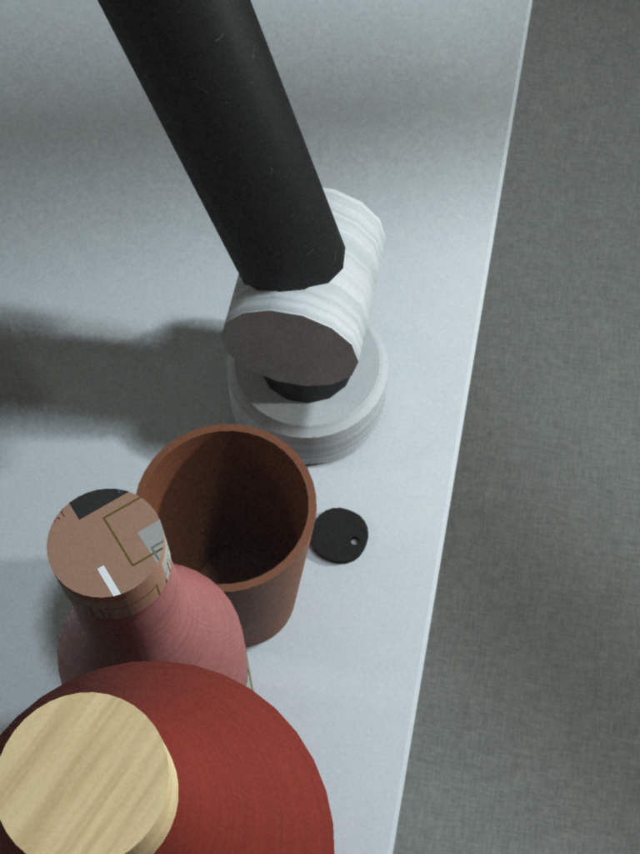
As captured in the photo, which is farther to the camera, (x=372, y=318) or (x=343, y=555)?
(x=372, y=318)

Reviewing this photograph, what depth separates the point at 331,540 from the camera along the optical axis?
0.57 metres

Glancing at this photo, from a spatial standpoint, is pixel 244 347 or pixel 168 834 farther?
pixel 244 347

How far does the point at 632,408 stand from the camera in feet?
4.82

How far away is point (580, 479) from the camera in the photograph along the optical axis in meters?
1.43

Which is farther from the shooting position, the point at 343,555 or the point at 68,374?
the point at 68,374

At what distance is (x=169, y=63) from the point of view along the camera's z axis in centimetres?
38.3

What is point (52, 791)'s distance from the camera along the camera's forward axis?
0.21m

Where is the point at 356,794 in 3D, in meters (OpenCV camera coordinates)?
(0.015, 0.152, 0.519)

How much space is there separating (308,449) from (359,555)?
0.05 m

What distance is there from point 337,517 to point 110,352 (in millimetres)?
142

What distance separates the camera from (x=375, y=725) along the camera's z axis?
532mm

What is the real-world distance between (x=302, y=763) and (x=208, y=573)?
0.899 ft

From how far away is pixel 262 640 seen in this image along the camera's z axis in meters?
0.54

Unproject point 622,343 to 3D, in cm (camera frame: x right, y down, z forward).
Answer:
(36.4, -10.1, 150.9)

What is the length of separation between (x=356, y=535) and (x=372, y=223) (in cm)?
14.3

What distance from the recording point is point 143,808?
214mm

